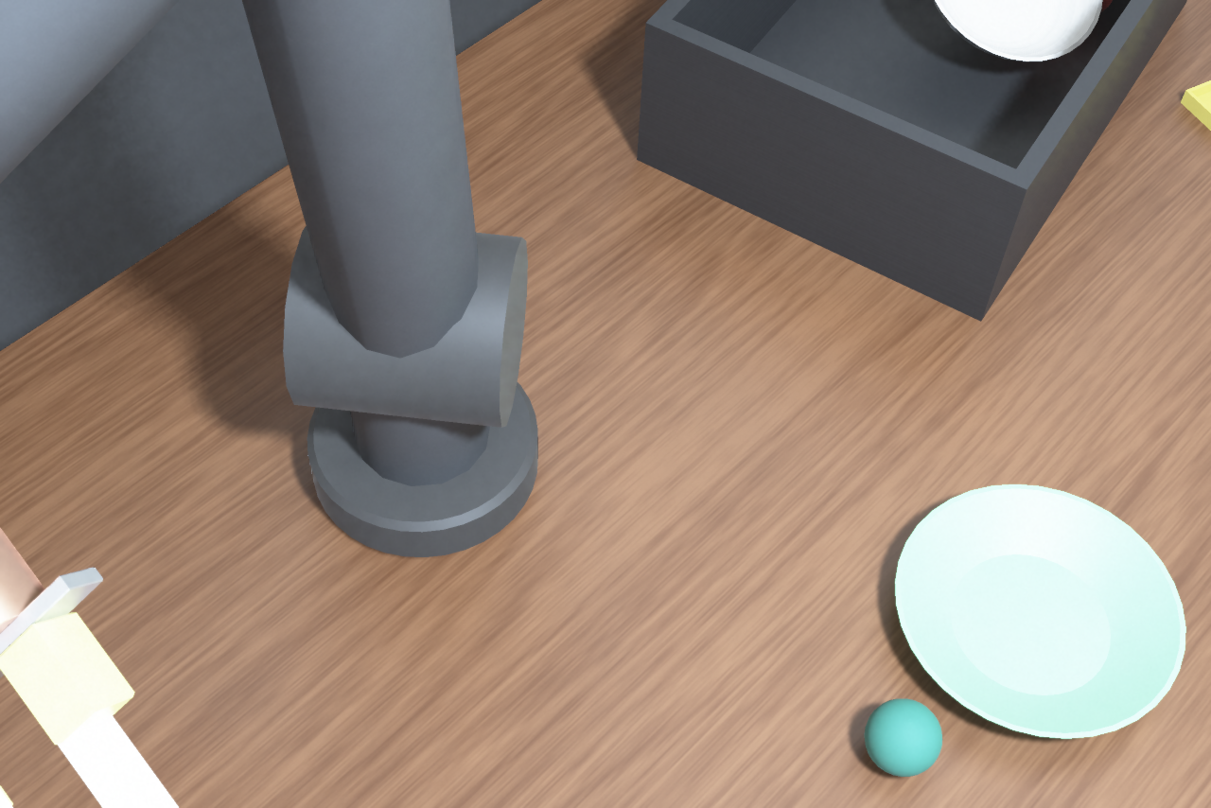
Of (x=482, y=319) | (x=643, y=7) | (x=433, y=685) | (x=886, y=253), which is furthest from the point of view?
(x=643, y=7)

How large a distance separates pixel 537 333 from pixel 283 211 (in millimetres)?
199

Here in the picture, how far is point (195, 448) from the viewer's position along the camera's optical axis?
937 millimetres

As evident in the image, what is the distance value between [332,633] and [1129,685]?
16.99 inches

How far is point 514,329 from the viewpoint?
82.6 cm

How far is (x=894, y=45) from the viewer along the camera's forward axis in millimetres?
1168

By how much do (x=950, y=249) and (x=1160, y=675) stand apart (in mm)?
291

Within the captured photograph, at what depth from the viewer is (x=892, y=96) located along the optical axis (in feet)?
3.72

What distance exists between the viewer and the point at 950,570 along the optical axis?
89.4cm

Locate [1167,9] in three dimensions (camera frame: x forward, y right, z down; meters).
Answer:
(1.121, 0.398, -0.279)

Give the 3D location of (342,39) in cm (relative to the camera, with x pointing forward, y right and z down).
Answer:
(57.1, -9.5, -13.2)

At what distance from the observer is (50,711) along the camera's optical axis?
52.5 centimetres

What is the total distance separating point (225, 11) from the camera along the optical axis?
3.707ft

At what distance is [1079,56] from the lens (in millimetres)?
1167

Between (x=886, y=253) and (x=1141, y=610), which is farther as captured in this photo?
(x=886, y=253)

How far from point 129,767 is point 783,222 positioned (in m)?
0.64

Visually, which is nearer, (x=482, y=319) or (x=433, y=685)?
(x=482, y=319)
